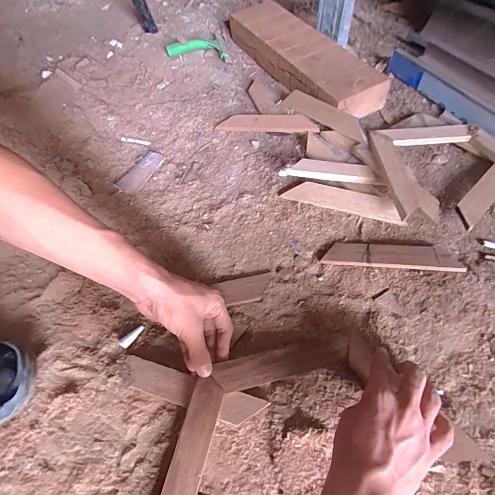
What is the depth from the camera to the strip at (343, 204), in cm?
51.2
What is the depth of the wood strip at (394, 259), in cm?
45.6
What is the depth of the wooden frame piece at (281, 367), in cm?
39.3
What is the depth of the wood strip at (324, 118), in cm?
61.4
